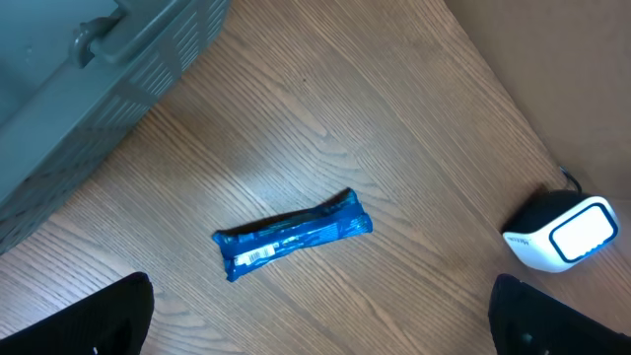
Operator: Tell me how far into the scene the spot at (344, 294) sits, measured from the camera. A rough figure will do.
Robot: Approx. 0.45 m
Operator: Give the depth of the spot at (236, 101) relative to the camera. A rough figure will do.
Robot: Approx. 0.39 m
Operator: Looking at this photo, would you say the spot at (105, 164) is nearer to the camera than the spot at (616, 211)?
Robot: Yep
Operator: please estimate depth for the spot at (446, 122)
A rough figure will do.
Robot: Approx. 0.47 m
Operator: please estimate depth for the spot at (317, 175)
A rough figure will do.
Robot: Approx. 0.42 m
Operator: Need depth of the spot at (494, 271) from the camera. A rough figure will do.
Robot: Approx. 0.52 m
